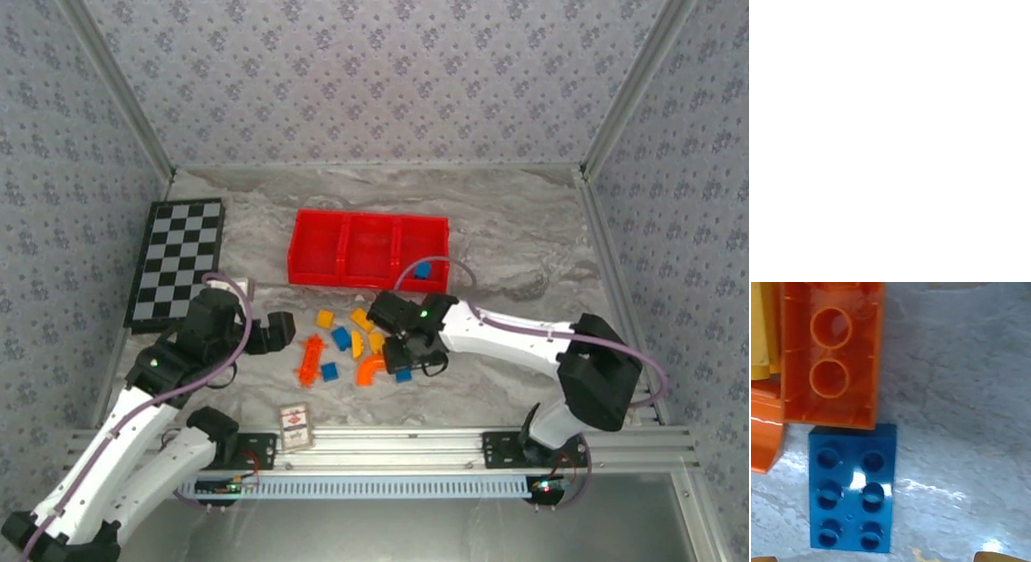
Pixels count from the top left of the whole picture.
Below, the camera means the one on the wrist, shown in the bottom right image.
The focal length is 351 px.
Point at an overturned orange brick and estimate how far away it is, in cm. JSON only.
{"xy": [831, 350], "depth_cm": 11.5}
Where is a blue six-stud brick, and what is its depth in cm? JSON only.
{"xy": [852, 488], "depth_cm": 12.7}
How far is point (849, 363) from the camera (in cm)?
11.4
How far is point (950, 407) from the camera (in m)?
0.136
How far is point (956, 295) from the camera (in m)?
0.124
